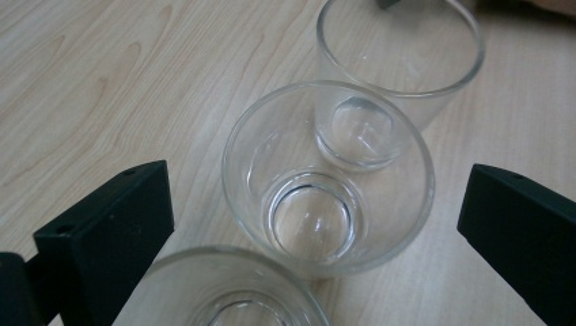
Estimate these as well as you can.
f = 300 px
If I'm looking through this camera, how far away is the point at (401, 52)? 23.7 centimetres.
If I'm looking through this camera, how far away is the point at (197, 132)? 20.6 centimetres.
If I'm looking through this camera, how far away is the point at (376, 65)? 23.1 centimetres.
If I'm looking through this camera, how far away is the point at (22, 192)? 18.7 centimetres.
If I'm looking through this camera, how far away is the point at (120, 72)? 22.9 centimetres.
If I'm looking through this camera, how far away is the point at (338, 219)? 17.9 centimetres.
